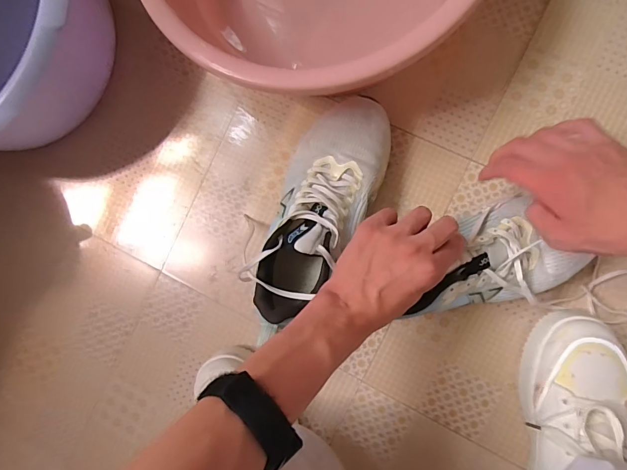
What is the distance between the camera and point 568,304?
42.5cm

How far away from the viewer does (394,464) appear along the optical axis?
17.90 inches

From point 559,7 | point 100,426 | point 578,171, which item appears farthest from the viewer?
point 100,426

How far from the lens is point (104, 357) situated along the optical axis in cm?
53.0

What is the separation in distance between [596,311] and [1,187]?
0.795 m

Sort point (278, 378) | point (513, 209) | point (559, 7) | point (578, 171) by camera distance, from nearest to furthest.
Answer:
point (278, 378)
point (578, 171)
point (513, 209)
point (559, 7)

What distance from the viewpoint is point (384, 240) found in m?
0.322

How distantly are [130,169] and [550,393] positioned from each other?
1.852 ft

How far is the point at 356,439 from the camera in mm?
464

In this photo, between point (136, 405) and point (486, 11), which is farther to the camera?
point (136, 405)

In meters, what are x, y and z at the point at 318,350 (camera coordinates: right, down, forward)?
(0.005, 0.086, 0.288)

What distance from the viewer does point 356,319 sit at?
1.048 ft

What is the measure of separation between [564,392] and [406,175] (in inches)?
11.07

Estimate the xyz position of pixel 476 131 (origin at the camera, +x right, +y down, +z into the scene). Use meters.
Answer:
(0.196, -0.124, 0.449)

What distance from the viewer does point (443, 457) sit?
0.444 metres

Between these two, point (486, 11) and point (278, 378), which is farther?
point (486, 11)

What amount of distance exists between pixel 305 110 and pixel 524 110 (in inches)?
10.36

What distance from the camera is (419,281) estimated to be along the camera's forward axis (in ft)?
1.016

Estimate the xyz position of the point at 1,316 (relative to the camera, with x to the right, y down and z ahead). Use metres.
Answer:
(-0.519, 0.136, 0.672)

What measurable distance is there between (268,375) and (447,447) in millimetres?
308

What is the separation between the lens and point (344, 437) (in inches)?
18.37

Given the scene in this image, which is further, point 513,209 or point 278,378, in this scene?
point 513,209

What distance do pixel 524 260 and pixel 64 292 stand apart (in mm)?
587
